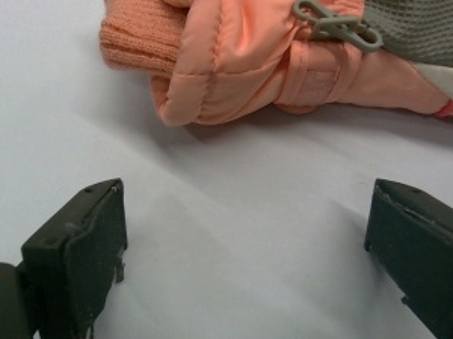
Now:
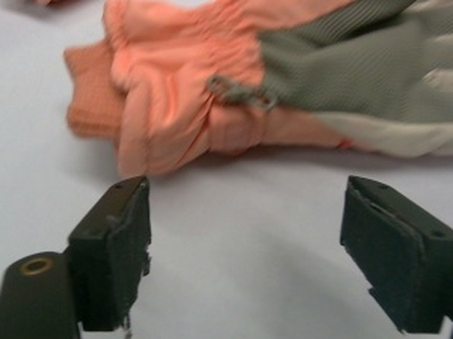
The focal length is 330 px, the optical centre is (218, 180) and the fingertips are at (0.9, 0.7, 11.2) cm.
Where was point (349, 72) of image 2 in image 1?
out of view
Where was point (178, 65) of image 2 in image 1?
out of view
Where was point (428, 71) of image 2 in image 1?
out of view
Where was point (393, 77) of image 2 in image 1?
out of view
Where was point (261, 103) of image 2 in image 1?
[362, 41]
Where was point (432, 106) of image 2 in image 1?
out of view
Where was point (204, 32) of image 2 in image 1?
out of view
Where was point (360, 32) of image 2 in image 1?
out of view
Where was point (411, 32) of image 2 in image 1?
out of view
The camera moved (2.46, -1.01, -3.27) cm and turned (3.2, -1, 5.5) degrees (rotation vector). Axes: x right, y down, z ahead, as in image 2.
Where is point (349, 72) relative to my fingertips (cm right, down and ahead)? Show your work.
Same point in image 1: out of view, so can't triangulate
Depth by eye ~ 13.1 cm
Right of the camera = (x - centre x) * depth / focal length = (349 - 218) * 13.1 / 330 = 5.2 cm
Down from the camera = (y - centre y) * depth / focal length = (72 - 180) * 13.1 / 330 = -4.3 cm
Offset = (right, down, depth) - fingertips = (5.2, -4.3, 13.1) - (0.9, 0.7, 11.2) = (4.3, -5.0, 1.9) cm
Would the fingertips close on that exact spot? no
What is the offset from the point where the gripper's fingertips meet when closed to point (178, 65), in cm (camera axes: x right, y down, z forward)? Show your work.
Same point in image 1: out of view, so can't triangulate
Depth by eye ~ 13.6 cm
Right of the camera = (x - centre x) * depth / focal length = (178 - 218) * 13.6 / 330 = -1.6 cm
Down from the camera = (y - centre y) * depth / focal length = (65 - 180) * 13.6 / 330 = -4.7 cm
Offset = (right, down, depth) - fingertips = (-1.6, -4.7, 13.6) - (0.9, 0.7, 11.2) = (-2.5, -5.4, 2.4) cm
Would the fingertips close on that exact spot? no
